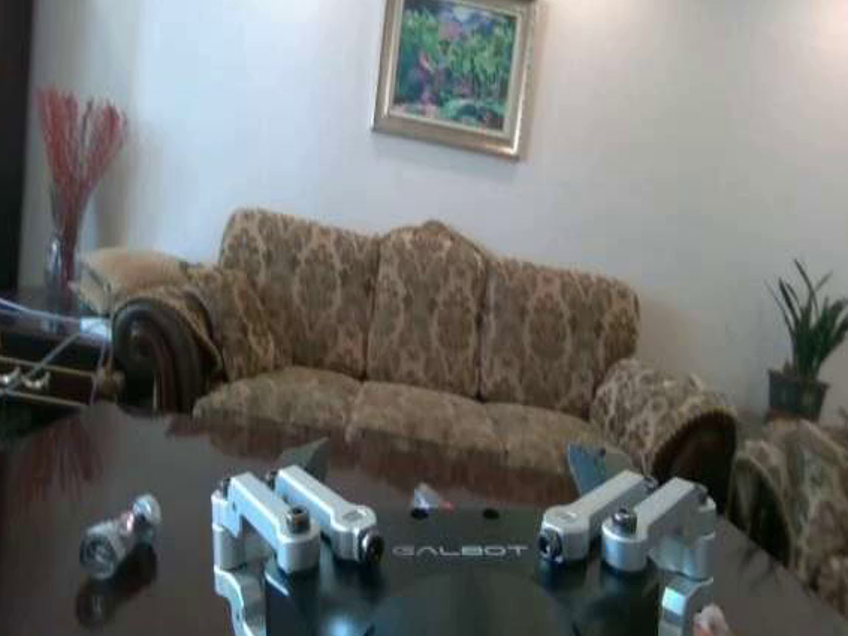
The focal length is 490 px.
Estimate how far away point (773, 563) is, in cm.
112.6
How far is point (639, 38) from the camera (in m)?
2.678
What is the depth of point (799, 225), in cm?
272.4
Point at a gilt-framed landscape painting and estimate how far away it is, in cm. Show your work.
Location: (453, 60)
Endpoints: (381, 46), (532, 78)
Apparent size = sqrt((532 - 381)^2 + (78 - 46)^2) = 154 px
Real size ≈ 82.6 cm
Depth = focal length * real size / apparent size = 490 * 82.6 / 154 = 262.8 cm
